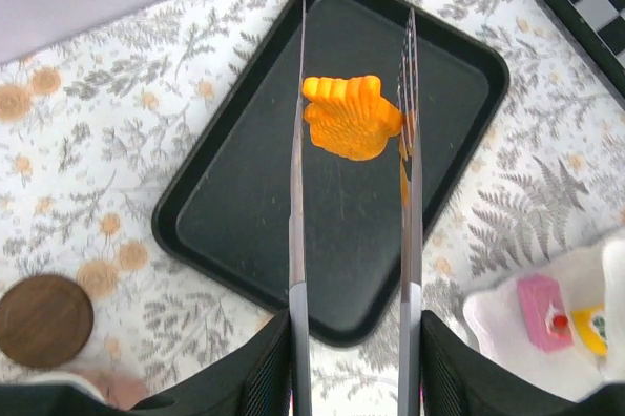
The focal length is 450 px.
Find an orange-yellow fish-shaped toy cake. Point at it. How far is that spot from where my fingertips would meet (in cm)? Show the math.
Where the fingertips would meet: at (360, 314), depth ≈ 14.9 cm
Orange-yellow fish-shaped toy cake: at (353, 120), depth ≈ 15.3 cm
Ahead = object depth - fingertip depth = 15.3 - 14.9 = 0.4 cm
Right of the fingertips ≈ -0.2 cm
Down from the fingertips ≈ -6.5 cm
Distance = sqrt(ahead^2 + right^2 + down^2) = sqrt(0.4^2 + (-0.2)^2 + (-6.5)^2) = 6.5 cm
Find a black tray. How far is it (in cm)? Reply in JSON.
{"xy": [224, 205], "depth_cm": 45.2}
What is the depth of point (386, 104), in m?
0.15
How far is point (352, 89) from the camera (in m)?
0.15
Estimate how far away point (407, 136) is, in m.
0.16
